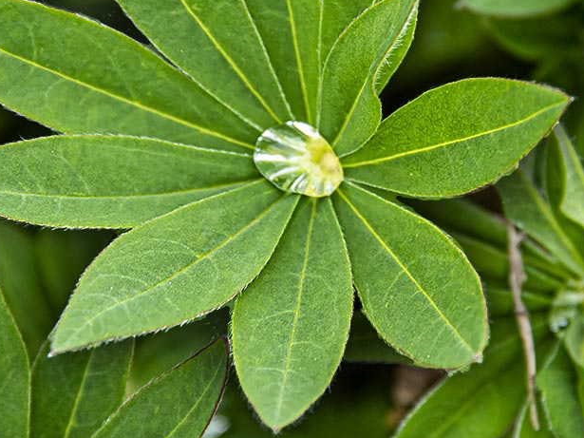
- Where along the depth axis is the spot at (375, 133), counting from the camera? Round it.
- roughly 6in
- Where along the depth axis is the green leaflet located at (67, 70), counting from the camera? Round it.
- roughly 6in
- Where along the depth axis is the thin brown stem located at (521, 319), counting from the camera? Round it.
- roughly 6in
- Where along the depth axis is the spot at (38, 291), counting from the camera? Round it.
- roughly 8in
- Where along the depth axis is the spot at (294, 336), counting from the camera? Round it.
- roughly 6in
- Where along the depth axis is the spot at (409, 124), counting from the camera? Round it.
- roughly 6in
